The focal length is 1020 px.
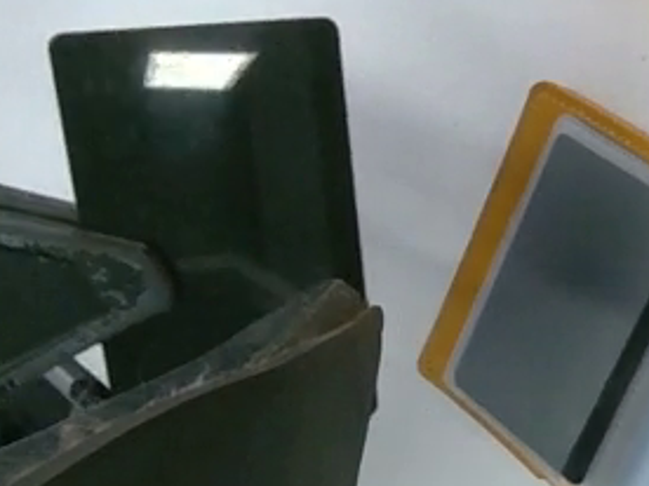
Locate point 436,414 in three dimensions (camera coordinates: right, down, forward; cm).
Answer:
(3.7, 5.5, 33.1)

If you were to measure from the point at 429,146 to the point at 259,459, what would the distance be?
9.15 inches

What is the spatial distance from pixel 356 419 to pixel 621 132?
160 millimetres

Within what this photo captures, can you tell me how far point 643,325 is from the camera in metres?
0.265

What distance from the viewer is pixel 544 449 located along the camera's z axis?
0.960ft

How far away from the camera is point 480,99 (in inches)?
12.34

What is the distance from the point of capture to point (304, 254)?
21.2 centimetres

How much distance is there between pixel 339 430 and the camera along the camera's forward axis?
13.7cm

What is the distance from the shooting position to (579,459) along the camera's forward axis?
0.283 m

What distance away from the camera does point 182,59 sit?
20.6cm

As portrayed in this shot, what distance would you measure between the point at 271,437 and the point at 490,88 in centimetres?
21.9

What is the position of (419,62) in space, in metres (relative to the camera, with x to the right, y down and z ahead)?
(0.032, -0.059, 0.333)

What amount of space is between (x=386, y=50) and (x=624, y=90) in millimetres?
96

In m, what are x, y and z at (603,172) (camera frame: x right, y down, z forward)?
(0.078, -0.020, 0.277)

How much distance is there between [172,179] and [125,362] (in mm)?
40

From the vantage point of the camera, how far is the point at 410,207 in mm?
338

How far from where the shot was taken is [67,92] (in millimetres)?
215
